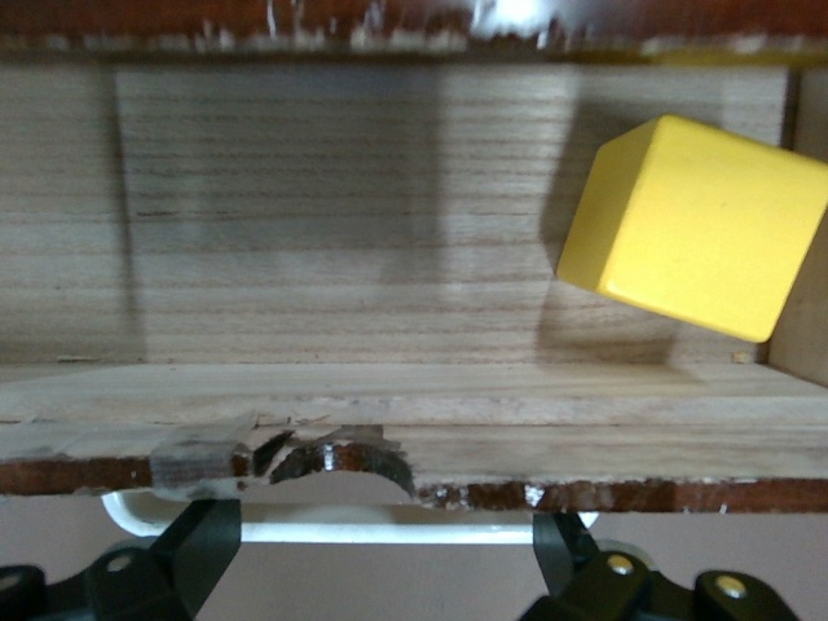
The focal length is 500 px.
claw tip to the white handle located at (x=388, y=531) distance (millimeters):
62
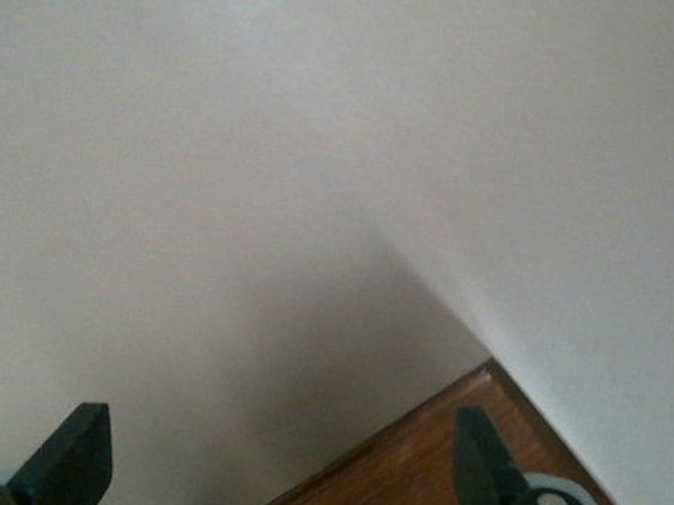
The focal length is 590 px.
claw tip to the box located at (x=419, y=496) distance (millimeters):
260
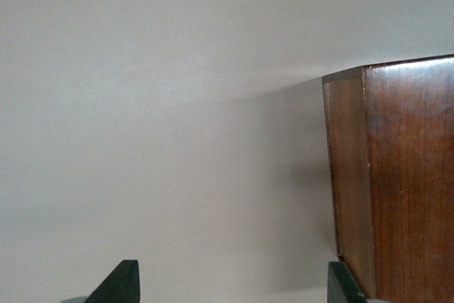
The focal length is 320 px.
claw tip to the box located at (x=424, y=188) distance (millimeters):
309
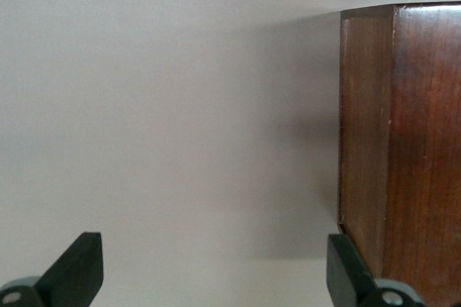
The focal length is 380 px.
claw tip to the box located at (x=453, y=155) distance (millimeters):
320
